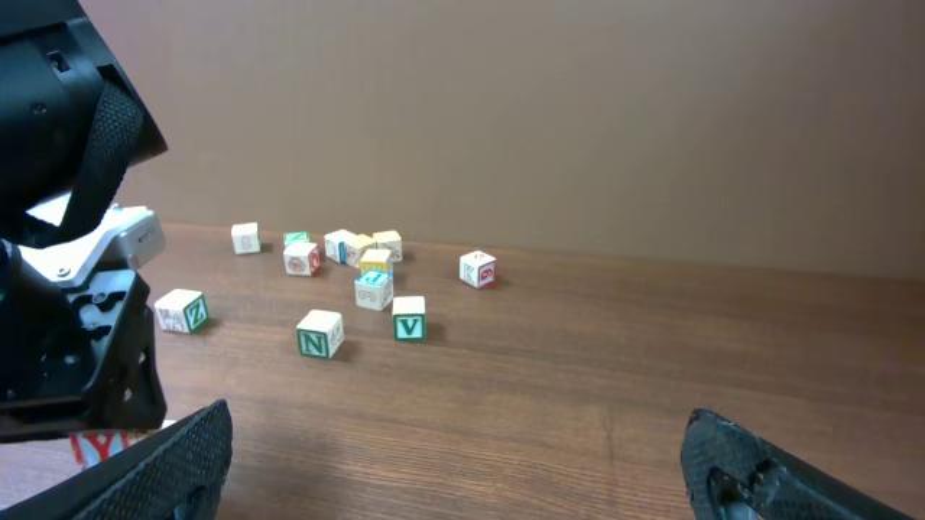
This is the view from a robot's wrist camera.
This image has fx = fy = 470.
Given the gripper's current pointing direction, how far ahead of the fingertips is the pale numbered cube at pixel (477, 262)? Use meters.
0.410
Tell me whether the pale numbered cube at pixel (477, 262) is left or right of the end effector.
right
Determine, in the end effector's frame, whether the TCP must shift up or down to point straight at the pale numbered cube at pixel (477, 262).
down
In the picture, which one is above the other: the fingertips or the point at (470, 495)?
the fingertips
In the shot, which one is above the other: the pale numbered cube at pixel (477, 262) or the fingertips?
the pale numbered cube at pixel (477, 262)
